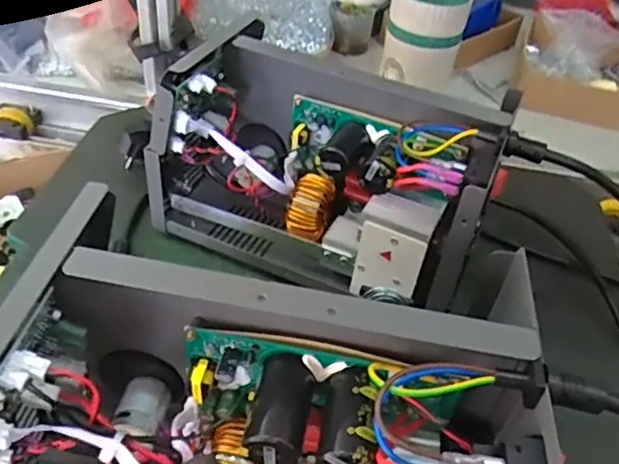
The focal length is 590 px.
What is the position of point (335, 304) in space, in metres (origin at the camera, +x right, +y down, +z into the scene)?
(0.013, 0.035, 0.289)

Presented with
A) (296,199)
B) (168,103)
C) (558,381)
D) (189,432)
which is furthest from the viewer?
(296,199)

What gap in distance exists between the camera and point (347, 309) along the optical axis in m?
0.289

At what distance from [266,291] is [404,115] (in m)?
0.278

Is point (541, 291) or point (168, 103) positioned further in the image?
point (541, 291)

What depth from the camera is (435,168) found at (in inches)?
16.51

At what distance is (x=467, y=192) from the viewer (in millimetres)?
400

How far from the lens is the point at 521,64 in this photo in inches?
34.08

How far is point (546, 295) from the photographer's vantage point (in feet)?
1.921

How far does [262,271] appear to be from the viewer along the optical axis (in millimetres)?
542

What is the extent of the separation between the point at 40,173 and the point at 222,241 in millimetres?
314

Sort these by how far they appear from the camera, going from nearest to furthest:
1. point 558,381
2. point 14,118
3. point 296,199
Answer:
point 558,381 < point 296,199 < point 14,118

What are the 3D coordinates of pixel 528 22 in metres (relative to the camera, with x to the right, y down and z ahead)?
(0.362, -0.347, 0.981)

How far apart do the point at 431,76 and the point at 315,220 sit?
33.4 cm

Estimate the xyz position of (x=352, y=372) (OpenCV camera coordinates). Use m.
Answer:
(0.022, 0.073, 0.307)

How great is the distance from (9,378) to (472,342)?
0.210 metres

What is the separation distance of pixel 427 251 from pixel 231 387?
19.2 cm

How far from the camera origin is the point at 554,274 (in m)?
0.588

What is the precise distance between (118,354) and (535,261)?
422 mm

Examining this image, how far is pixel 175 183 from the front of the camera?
55.3 centimetres

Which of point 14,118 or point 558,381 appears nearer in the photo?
point 558,381

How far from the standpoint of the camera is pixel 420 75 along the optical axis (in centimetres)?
74.7

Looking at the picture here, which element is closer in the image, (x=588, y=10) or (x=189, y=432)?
(x=189, y=432)
